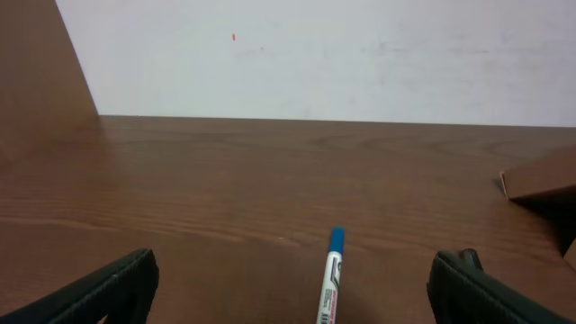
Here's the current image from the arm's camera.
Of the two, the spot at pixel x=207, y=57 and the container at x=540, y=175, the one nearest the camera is the container at x=540, y=175.
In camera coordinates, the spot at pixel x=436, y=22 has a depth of 0.507 m.
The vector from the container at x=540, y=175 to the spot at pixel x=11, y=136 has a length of 0.819 m.
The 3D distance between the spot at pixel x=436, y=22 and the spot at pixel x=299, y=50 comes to 0.247 m.
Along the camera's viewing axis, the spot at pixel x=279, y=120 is 0.649 m out.
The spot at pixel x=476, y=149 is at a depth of 0.499 m.
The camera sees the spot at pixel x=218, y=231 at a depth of 0.354 m.
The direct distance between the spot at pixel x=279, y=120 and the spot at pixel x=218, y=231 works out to 0.350 m.
